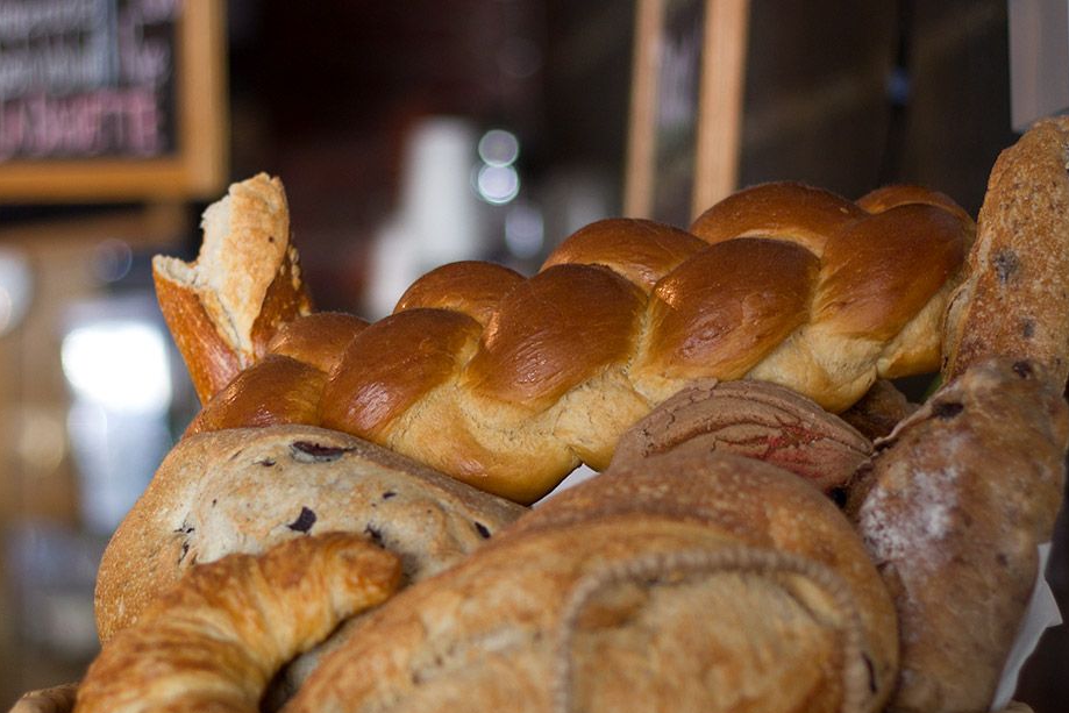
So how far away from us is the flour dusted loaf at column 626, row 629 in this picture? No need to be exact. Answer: The scene depth at the flour dusted loaf at column 626, row 629 is 0.80 meters.
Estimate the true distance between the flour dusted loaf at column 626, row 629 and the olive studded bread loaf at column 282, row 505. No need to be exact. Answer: The direct distance between the flour dusted loaf at column 626, row 629 and the olive studded bread loaf at column 282, row 505 works out to 0.22 meters.
